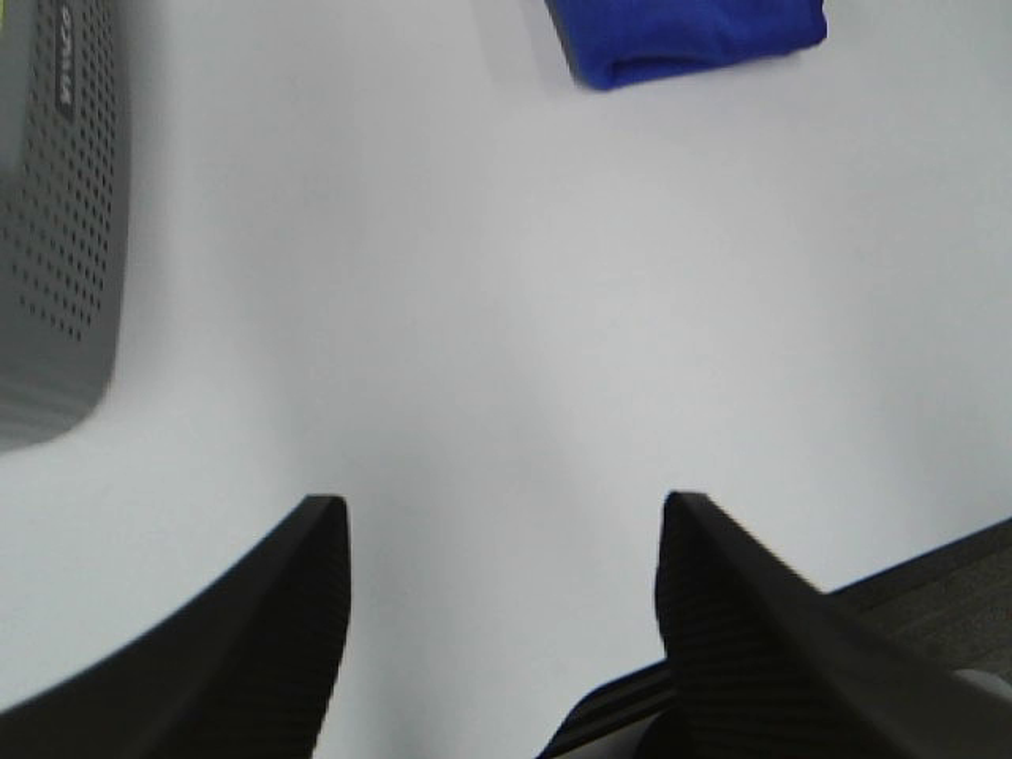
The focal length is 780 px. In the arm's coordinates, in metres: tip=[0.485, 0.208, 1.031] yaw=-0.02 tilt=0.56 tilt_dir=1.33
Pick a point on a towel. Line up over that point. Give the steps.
Towel: at (620, 43)
Where the gripper would land: (409, 506)
Offset right in the image ≈ 0.110 m
Offset up in the image ≈ 0.264 m
Image right, in the arm's axes = (cos(yaw), sin(yaw)) = (cos(-0.02), sin(-0.02)) = (1.000, -0.020)
Image up, in the arm's axes = (-sin(yaw), cos(yaw)) = (0.020, 1.000)
Move = offset right × image right + offset up × image up = 0.110 × (1.000, -0.020) + 0.264 × (0.020, 1.000) = (0.115, 0.262) m
New position = tip + move = (0.485, 0.208) + (0.115, 0.262) = (0.600, 0.470) m
Distance to move = √(0.115² + 0.262²) = 0.286 m
Lined up already (within 0.02 m)? 0.286 ≥ 0.02, so no
